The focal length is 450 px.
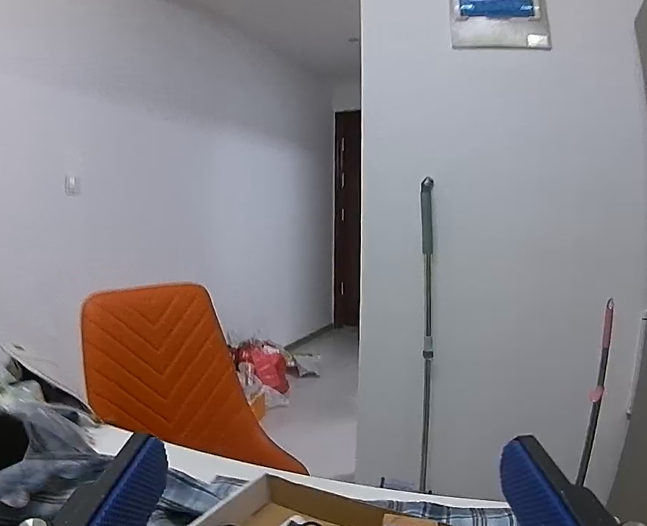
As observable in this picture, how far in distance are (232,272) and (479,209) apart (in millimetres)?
1983

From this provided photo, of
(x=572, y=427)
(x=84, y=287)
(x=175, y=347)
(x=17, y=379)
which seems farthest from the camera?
(x=84, y=287)

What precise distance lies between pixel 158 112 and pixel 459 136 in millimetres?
1676

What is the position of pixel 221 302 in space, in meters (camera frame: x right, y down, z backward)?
(-0.667, 0.250, -2.845)

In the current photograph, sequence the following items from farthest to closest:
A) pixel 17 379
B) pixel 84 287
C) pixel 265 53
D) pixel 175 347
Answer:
pixel 265 53 → pixel 84 287 → pixel 175 347 → pixel 17 379

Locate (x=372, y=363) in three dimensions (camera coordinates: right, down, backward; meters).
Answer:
(0.167, 0.343, -1.489)

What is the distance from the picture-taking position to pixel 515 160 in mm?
1251

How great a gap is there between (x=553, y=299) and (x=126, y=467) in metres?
1.363

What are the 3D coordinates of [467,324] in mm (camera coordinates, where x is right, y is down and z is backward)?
(456, 189, -1346)

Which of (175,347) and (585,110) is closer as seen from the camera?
(175,347)

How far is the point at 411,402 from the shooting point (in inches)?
56.51

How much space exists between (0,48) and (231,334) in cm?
227.5

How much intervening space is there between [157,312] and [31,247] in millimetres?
1026

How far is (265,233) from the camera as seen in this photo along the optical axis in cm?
332.0

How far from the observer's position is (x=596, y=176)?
45.01 inches

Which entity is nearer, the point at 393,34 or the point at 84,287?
the point at 393,34

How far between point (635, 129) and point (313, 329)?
10.990 ft

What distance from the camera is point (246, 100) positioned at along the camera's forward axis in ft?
9.856

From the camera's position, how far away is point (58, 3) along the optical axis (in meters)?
1.515

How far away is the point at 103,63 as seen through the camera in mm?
1843

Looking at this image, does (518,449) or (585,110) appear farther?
(585,110)

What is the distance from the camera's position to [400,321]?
4.723ft

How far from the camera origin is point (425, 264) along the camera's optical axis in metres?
1.381
